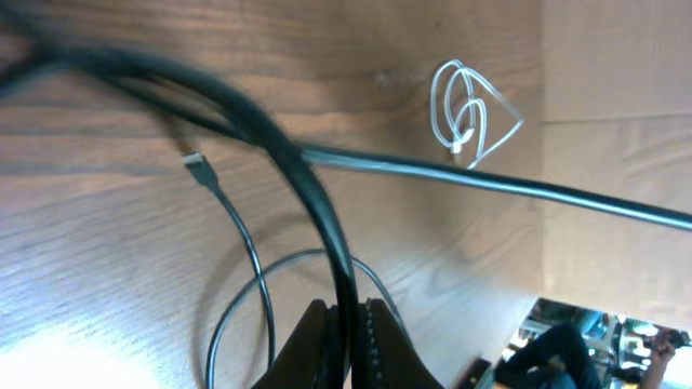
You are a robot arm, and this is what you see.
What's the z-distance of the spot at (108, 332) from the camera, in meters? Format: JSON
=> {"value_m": 0.178}
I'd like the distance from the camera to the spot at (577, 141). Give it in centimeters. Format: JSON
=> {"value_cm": 68.4}
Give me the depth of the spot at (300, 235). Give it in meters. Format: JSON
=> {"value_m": 0.267}
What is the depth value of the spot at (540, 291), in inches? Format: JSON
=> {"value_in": 31.4}
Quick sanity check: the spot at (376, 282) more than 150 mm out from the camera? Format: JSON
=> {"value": true}
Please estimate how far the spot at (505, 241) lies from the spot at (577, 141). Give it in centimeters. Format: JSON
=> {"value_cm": 27.1}
